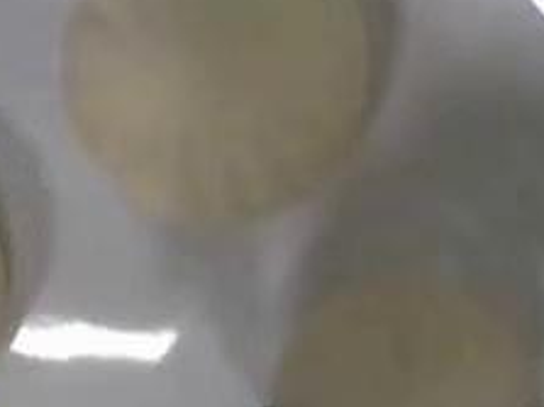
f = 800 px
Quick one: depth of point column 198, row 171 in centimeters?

approximately 22.0 cm

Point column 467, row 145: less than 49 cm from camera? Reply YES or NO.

YES

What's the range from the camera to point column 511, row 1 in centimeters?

approximately 21.8 cm

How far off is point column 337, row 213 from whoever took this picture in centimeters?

approximately 23.3 cm

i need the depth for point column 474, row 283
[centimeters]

approximately 23.1 cm

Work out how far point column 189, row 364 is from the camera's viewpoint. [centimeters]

approximately 23.6 cm

